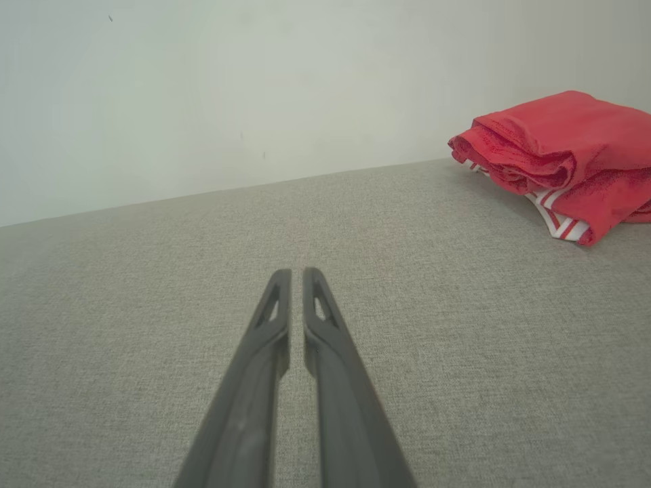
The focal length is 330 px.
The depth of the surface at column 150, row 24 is 52 cm.
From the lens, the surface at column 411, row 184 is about 37 cm away.
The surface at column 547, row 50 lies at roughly 54 cm from the camera.
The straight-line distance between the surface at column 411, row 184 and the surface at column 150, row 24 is 47 cm.
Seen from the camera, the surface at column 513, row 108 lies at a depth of 33 cm.
